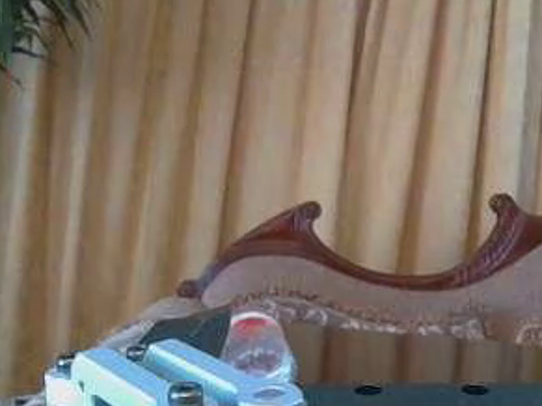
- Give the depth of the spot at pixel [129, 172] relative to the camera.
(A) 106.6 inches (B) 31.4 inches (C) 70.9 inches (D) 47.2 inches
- A
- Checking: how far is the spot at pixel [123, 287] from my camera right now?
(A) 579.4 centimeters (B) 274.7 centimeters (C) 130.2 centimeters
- B
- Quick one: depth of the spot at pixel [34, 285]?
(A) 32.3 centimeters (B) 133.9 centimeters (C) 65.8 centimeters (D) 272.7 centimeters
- D
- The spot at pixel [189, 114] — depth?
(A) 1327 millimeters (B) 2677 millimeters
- B
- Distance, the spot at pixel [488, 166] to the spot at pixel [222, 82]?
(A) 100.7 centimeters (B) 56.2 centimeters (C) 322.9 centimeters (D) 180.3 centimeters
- A
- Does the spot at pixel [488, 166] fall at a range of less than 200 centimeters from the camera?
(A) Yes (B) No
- B
